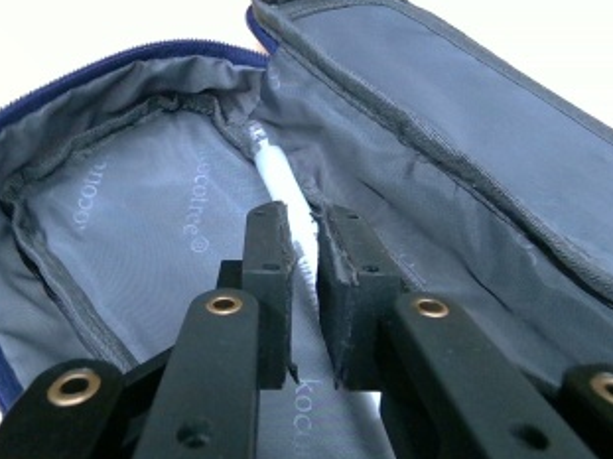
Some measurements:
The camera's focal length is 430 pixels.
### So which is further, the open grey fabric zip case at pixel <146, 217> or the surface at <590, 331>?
The open grey fabric zip case at pixel <146, 217> is further.

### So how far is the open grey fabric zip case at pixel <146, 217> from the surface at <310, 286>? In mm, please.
Approximately 66 millimetres.

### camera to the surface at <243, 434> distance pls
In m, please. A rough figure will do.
0.05 metres from the camera.

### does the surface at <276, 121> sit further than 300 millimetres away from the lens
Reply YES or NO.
NO.

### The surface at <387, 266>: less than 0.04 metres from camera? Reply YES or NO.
NO.

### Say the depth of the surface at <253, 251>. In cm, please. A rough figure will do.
The camera is 8 centimetres from the surface at <253, 251>.

